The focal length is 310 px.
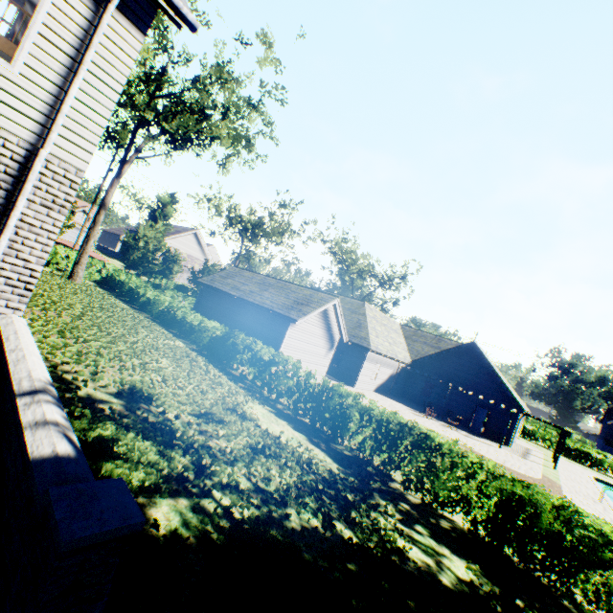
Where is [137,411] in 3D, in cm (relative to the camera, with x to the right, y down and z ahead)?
(-302, 187, 547)

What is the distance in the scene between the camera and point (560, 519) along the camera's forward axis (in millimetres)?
6832

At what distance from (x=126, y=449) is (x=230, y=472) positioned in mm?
1805

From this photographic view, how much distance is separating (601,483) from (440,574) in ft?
121

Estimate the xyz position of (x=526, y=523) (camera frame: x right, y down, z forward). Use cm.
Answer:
(504, 498, 703)

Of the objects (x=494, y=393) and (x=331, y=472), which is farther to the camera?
(x=494, y=393)

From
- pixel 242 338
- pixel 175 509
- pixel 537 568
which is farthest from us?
pixel 242 338

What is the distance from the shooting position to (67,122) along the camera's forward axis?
4.99 meters

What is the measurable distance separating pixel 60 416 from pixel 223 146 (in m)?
25.9

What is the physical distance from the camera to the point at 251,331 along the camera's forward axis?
1920 cm

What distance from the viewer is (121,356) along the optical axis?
7.49m

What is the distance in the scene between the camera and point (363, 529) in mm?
5840

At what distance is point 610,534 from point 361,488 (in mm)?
5374

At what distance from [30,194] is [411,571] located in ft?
29.1

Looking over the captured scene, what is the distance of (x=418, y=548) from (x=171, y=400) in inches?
240

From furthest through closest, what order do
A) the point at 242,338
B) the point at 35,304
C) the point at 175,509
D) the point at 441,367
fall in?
the point at 441,367 > the point at 242,338 > the point at 35,304 > the point at 175,509

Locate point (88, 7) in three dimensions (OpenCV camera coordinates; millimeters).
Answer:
(-3438, -4723, 4836)

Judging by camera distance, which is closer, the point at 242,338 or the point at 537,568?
the point at 537,568

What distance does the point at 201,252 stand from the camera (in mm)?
62469

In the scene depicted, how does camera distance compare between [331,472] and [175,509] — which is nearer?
[175,509]

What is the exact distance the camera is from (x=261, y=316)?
750 inches

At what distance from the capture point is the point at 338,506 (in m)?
6.22

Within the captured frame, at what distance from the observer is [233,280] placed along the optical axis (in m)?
23.6
